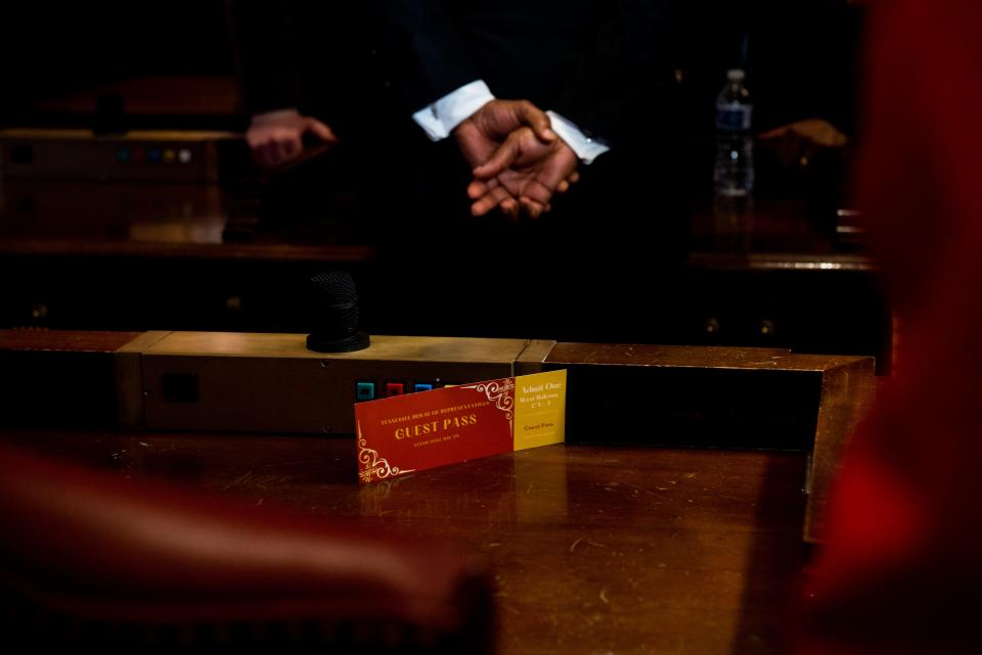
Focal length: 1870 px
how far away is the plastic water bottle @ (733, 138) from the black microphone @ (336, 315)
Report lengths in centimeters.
134.6 centimeters
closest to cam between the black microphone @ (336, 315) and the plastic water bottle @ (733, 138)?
the black microphone
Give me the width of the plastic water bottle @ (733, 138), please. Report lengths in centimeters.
5.6 centimeters
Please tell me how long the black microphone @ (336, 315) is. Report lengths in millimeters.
73 millimeters
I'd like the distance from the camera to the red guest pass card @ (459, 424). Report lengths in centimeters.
163.3 centimeters
